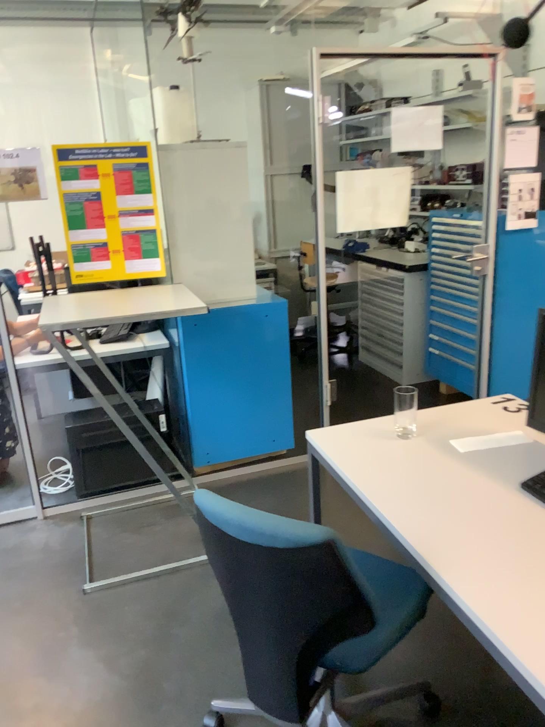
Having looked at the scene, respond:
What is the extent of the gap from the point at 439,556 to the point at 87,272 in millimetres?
2033

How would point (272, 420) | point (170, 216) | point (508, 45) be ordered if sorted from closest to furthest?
1. point (170, 216)
2. point (272, 420)
3. point (508, 45)

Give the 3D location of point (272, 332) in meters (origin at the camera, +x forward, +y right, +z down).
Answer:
(3.20, 0.01, -0.12)

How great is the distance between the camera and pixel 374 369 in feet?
15.7

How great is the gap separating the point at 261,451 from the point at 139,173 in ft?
5.24

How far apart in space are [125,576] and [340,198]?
2138 millimetres

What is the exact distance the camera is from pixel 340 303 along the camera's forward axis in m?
4.88

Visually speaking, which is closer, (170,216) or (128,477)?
(170,216)

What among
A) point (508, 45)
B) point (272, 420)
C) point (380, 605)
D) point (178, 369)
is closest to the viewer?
point (380, 605)

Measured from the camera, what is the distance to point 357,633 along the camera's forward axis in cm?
136

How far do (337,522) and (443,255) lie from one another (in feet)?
6.39

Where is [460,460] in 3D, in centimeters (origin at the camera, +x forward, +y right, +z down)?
(175, 55, 31)

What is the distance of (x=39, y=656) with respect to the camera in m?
2.06

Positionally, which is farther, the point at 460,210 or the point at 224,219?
the point at 460,210

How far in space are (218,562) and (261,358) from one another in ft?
6.37

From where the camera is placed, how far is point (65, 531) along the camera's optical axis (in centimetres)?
282

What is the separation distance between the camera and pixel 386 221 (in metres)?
3.15

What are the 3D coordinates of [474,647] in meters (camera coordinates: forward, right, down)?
(2.01, 0.68, 0.98)

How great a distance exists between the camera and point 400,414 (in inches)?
79.8

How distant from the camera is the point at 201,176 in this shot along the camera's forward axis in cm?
284

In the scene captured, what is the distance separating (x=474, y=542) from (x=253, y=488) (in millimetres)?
1861

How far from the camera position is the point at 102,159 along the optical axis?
265 cm

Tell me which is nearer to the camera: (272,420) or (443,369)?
(272,420)
